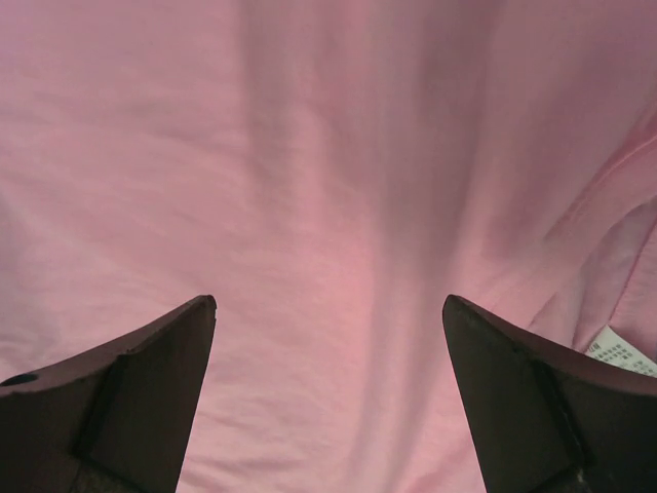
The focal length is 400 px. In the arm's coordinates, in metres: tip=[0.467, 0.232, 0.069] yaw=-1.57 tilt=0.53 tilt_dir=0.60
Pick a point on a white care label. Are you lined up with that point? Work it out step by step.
White care label: pixel (610, 348)
Where the gripper would land: (364, 244)
Gap right in the picture ≈ 0.116 m
Gap up in the picture ≈ -0.039 m
Picture right, in the arm's axes = (cos(yaw), sin(yaw)) = (cos(-1.57), sin(-1.57)) = (0.001, -1.000)
Picture up, in the arm's axes = (-sin(yaw), cos(yaw)) = (1.000, 0.001)
Move = gap right × picture right + gap up × picture up = 0.116 × (0.001, -1.000) + (-0.039) × (1.000, 0.001) = (-0.039, -0.116) m
New position = tip + move = (0.467, 0.232) + (-0.039, -0.116) = (0.428, 0.116) m
Length of the move = √((-0.039)² + (-0.116)²) = 0.122 m
Lined up (within 0.02 m)? 0.122 ≥ 0.02, so no
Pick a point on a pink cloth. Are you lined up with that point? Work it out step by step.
Pink cloth: pixel (330, 164)
Where the gripper would land: (364, 244)
Gap right in the picture ≈ -0.017 m
Gap up in the picture ≈ 0.038 m
Picture right, in the arm's axes = (cos(yaw), sin(yaw)) = (cos(-1.57), sin(-1.57)) = (0.001, -1.000)
Picture up, in the arm's axes = (-sin(yaw), cos(yaw)) = (1.000, 0.001)
Move = gap right × picture right + gap up × picture up = -0.017 × (0.001, -1.000) + 0.038 × (1.000, 0.001) = (0.038, 0.017) m
New position = tip + move = (0.467, 0.232) + (0.038, 0.017) = (0.505, 0.249) m
Length of the move = √(0.038² + 0.017²) = 0.042 m
Lined up (within 0.02 m)? 0.042 ≥ 0.02, so no
